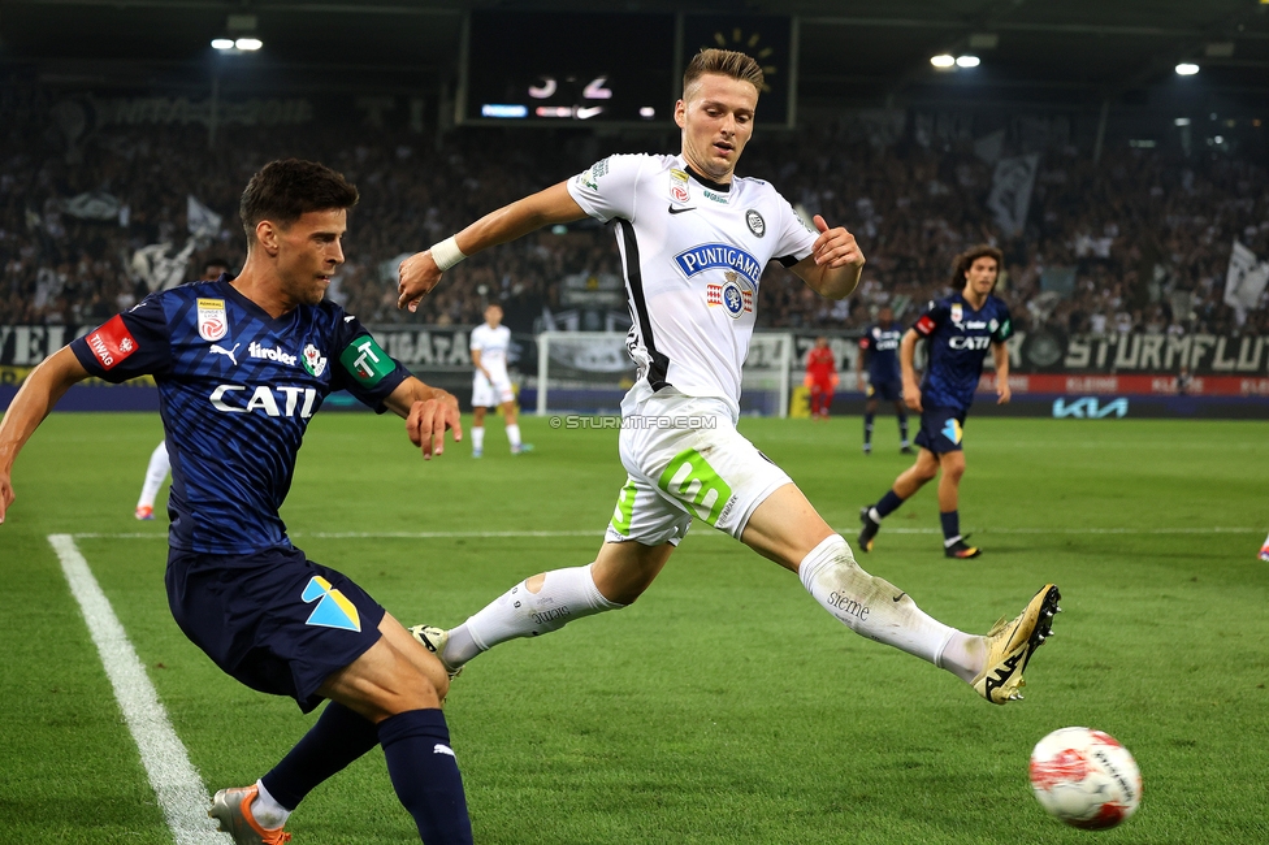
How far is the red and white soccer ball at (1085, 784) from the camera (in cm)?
364.5
